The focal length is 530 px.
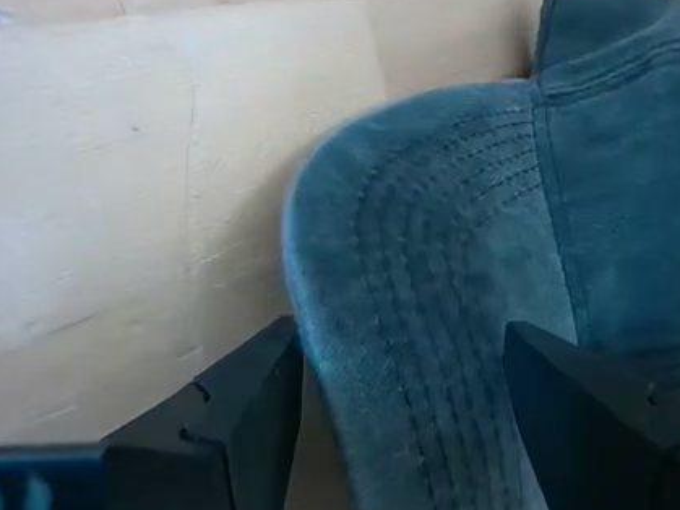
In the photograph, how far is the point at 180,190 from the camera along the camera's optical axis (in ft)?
0.394

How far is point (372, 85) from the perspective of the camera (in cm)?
16.7

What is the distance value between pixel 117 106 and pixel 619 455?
4.26 inches

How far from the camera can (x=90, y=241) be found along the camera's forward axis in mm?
105

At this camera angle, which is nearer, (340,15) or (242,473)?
(242,473)

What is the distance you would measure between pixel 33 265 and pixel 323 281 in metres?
0.054

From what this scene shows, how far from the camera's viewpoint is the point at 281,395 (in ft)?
0.277

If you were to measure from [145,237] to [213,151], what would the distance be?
0.027 meters

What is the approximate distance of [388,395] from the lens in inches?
4.35

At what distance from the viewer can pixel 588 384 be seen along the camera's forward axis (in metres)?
0.075

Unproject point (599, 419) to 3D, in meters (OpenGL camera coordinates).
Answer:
(0.036, -0.023, -0.071)

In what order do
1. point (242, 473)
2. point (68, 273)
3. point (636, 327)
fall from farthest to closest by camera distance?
point (636, 327), point (68, 273), point (242, 473)

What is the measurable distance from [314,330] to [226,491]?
47 millimetres

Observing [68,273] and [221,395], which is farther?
[68,273]

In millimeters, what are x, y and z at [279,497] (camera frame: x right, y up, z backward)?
(-10, -40, -88)

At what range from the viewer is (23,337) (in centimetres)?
9.7

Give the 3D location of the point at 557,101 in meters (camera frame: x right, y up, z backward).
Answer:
(0.066, 0.046, -0.155)

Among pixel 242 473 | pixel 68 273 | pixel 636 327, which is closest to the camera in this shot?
pixel 242 473

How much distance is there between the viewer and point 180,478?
4.9cm

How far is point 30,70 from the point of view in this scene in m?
0.097

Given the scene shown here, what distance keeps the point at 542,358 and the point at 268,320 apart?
0.073 metres

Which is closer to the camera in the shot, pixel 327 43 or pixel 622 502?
pixel 622 502

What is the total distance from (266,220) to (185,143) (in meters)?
0.029
